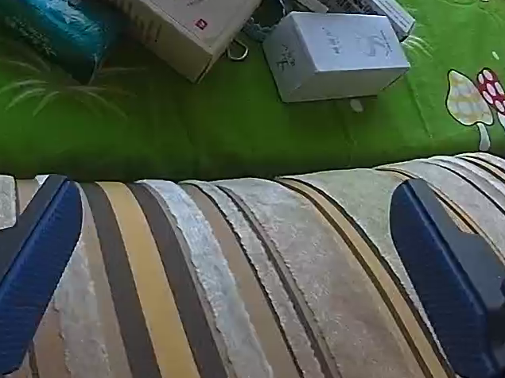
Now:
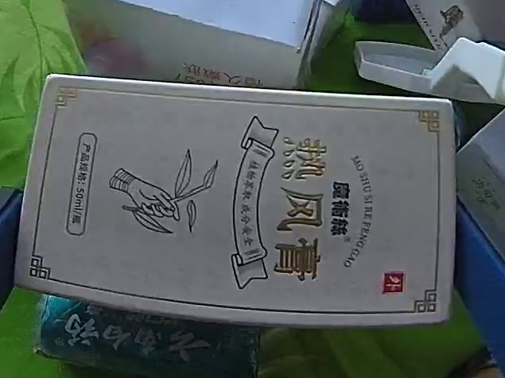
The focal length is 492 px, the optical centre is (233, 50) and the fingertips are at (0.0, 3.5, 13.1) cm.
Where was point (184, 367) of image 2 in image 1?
[62, 28]
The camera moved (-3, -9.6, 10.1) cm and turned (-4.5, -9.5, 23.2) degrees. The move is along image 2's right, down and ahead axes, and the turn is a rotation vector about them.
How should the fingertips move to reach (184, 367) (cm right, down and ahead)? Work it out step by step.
Same point in image 1: (62, 28)
Lens distortion: too large to triangulate
Depth by eye ≈ 12.5 cm
Right of the camera ≈ -1.5 cm
Down from the camera ≈ 9.5 cm
Offset = (right, down, depth) − fingertips = (-1.5, 9.5, 12.5) − (0.0, 3.5, 13.1) = (-1.5, 6.0, -0.6) cm
If I closed now, would that point be between the fingertips? no
